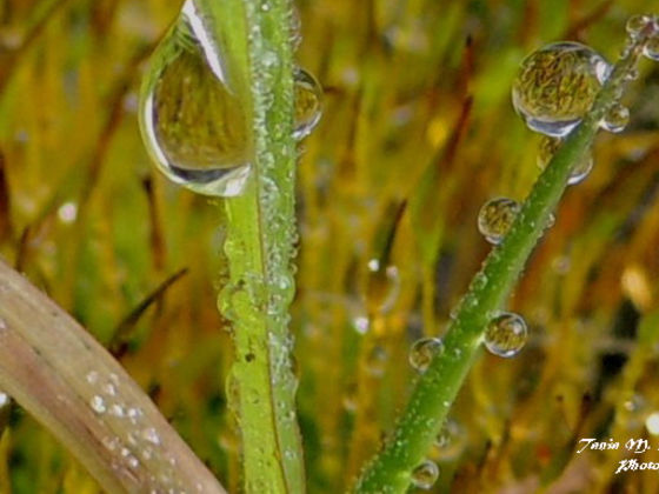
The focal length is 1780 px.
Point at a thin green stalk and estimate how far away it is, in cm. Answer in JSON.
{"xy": [486, 304], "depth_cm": 4.0}
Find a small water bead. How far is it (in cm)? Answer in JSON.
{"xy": [558, 86], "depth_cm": 4.6}
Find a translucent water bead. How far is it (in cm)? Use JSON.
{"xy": [205, 112], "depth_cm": 3.9}
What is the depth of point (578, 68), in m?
0.047
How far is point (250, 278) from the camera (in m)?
0.040
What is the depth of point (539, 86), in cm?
4.6
